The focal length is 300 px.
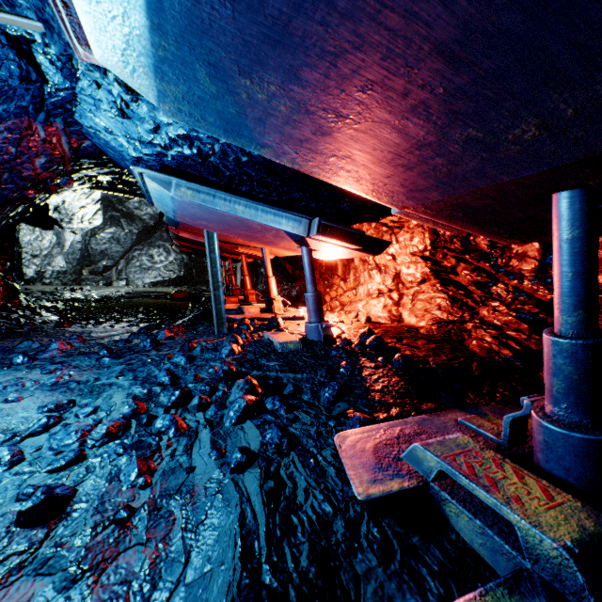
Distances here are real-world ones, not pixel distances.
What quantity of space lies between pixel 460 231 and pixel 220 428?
8.10 ft

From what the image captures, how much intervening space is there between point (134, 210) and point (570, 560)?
21.2m

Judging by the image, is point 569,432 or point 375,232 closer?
point 569,432

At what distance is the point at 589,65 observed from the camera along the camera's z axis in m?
0.77

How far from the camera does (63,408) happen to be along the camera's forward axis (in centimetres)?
272

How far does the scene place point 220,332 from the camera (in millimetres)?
5156

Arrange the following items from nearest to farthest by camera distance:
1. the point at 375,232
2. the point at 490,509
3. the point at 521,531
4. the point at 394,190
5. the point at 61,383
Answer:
the point at 521,531
the point at 490,509
the point at 394,190
the point at 61,383
the point at 375,232

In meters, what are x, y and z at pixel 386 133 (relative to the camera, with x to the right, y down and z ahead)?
(0.35, -0.69, 1.24)

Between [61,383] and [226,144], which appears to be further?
[61,383]

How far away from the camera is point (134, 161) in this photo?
312cm

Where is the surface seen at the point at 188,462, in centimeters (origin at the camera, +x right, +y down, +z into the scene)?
(-75, 108, 201)

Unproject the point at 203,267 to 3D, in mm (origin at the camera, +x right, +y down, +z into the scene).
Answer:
(-6368, -2184, 19688)

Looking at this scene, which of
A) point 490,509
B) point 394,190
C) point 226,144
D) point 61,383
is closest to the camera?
point 490,509

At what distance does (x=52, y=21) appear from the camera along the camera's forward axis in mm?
2941

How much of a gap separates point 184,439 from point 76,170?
5449 mm

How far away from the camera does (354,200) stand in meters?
2.90

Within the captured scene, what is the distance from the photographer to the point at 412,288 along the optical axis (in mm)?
5895

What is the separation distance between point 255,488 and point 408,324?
4.81m

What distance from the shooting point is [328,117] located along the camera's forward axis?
4.00 ft

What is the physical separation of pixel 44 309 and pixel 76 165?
5.29 meters

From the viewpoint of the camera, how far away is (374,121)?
1.18 metres

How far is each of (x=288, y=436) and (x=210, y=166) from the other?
2.41 m

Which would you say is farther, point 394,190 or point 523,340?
point 523,340
